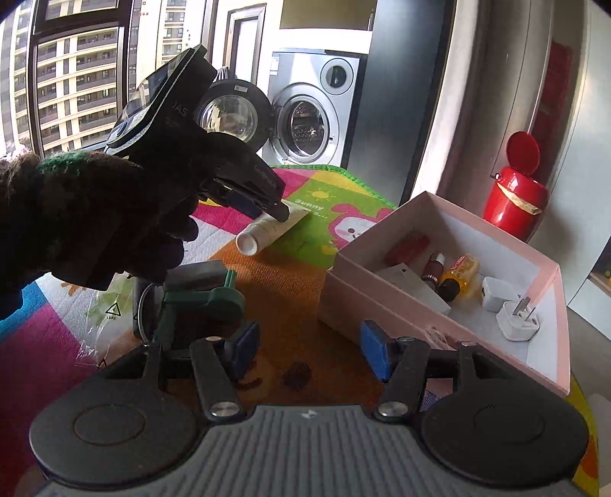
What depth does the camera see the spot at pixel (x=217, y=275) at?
Around 23.2 cm
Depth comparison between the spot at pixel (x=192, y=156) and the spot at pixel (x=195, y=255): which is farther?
The spot at pixel (x=195, y=255)
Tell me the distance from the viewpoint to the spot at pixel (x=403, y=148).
Around 108.8 cm
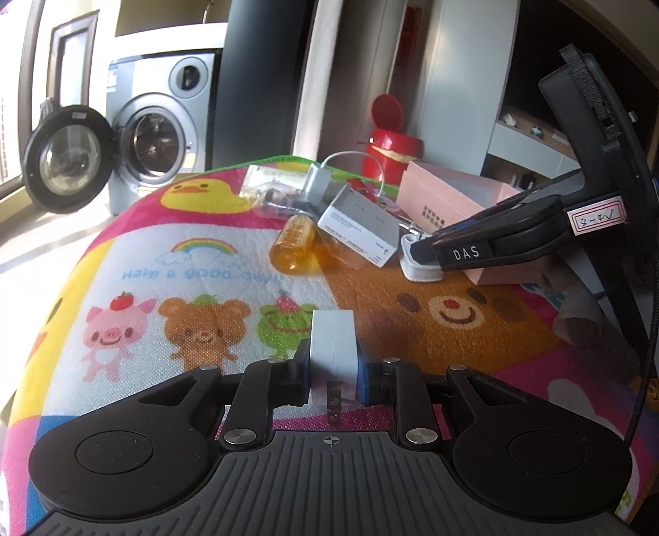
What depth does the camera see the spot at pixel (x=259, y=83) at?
Around 102.9 cm
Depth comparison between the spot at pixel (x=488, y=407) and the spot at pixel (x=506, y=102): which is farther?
The spot at pixel (x=506, y=102)
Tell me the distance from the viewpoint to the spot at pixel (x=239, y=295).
Around 20.1 cm
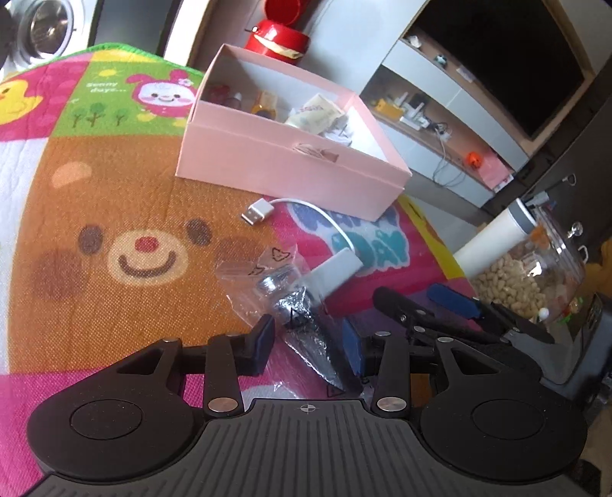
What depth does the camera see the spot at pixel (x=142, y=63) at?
Around 28.9 cm
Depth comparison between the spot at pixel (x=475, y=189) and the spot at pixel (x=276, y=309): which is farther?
The spot at pixel (x=475, y=189)
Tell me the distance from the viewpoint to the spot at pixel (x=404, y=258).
Around 28.0 cm
